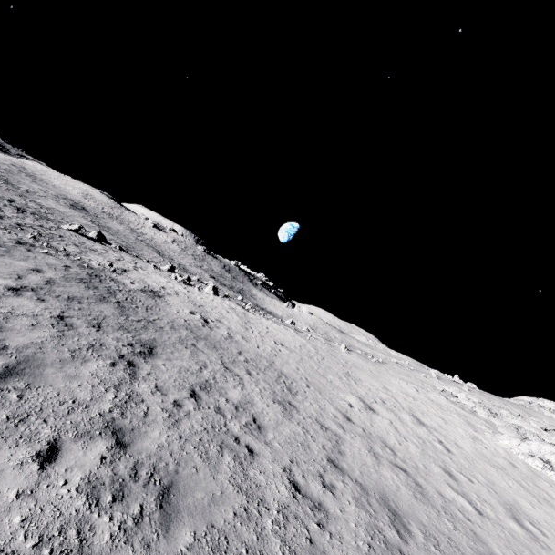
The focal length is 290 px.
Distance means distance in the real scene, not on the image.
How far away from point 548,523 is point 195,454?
41.2 ft

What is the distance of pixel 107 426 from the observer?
546 centimetres

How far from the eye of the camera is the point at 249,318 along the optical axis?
2548 cm

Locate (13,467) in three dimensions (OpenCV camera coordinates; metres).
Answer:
(-3.57, 2.59, 3.92)

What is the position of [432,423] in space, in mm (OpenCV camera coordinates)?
(8230, 7805, 15254)

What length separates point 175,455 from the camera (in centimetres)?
561

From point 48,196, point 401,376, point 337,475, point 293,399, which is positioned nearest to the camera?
point 337,475

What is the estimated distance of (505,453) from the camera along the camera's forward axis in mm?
14376

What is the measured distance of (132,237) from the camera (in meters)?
75.8

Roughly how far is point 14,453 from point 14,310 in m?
5.39

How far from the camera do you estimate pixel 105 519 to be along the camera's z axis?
3.83 meters

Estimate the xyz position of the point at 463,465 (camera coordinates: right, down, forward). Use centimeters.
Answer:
(764, 776, 1175)

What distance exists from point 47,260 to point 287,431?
14.4 m

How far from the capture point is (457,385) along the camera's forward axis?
25.8 metres

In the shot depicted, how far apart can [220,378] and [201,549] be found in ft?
20.8

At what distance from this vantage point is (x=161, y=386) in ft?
25.7

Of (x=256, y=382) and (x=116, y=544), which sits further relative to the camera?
(x=256, y=382)

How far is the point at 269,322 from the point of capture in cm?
2834

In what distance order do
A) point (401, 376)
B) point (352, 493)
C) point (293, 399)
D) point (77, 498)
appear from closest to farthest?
point (77, 498)
point (352, 493)
point (293, 399)
point (401, 376)

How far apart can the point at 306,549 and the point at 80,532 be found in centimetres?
357

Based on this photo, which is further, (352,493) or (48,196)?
(48,196)

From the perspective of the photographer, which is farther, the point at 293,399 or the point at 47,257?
the point at 47,257

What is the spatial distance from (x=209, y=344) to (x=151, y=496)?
9062 mm
